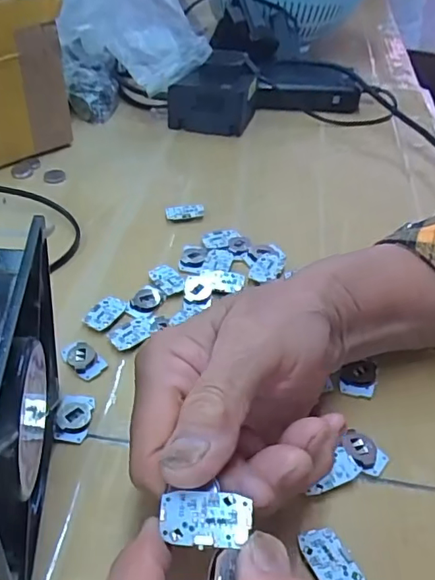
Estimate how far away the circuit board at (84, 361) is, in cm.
30.6
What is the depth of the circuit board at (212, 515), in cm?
17.2
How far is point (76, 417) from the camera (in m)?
0.275
